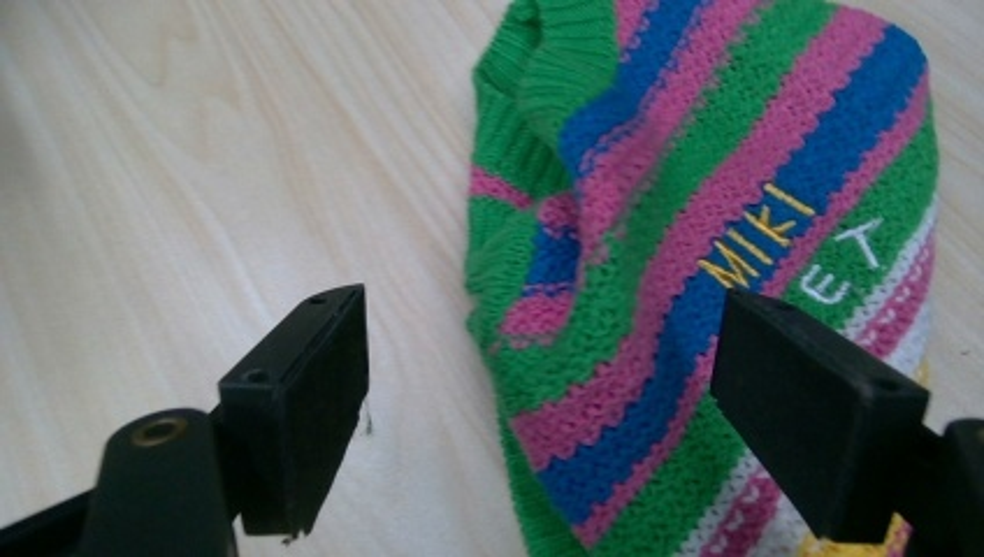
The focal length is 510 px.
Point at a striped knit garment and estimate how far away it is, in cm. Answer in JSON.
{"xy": [706, 156], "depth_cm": 13.9}
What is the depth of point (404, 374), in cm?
15.8
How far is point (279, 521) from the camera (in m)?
0.068
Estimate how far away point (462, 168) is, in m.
0.173
